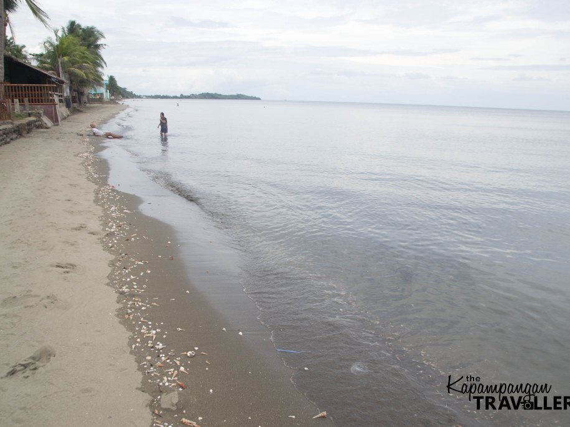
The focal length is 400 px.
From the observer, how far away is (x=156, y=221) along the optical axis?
11.1 m

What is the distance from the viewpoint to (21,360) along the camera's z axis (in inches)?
181

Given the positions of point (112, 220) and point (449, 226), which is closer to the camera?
point (112, 220)

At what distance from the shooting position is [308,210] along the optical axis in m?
14.2

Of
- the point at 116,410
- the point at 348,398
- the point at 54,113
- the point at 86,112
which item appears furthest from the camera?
the point at 86,112

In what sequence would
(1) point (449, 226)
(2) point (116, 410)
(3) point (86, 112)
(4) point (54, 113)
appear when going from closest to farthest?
(2) point (116, 410) < (1) point (449, 226) < (4) point (54, 113) < (3) point (86, 112)

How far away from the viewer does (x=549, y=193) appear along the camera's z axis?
19385mm

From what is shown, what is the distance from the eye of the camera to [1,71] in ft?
74.8

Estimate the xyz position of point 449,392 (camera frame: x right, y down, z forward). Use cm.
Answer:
(216, 235, 525)

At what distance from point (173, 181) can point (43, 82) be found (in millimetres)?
27243

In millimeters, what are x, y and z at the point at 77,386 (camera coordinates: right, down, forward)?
(-2295, 1913, 4356)

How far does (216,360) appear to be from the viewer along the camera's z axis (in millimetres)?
5233

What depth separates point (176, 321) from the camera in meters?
6.03

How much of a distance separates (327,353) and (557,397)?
3.09 metres

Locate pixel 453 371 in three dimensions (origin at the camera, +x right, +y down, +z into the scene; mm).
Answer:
(2407, 2249, 5690)

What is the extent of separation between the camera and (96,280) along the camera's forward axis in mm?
6834

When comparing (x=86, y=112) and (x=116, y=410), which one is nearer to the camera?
(x=116, y=410)

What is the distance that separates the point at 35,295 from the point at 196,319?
8.05 feet

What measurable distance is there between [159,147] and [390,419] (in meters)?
28.9

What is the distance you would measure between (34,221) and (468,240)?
11.5m

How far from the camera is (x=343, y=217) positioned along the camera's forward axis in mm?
13587

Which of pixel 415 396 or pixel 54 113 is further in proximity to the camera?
pixel 54 113

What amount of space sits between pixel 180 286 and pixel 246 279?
4.57 ft
